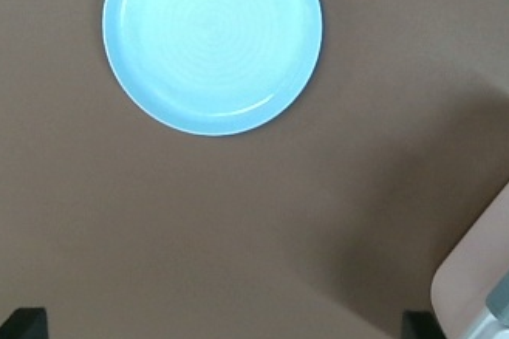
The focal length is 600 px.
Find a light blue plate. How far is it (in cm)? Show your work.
Location: (214, 13)
Opposite edges: (102, 25), (321, 25)
Size in the image = 321 − 102 = 219 px
True size ≈ 18.7 cm
Depth = focal length × true size ÷ size in the image = 600 × 18.7 ÷ 219 = 51.2 cm
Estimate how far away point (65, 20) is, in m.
0.523
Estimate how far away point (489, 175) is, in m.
0.566
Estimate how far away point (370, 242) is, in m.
0.579
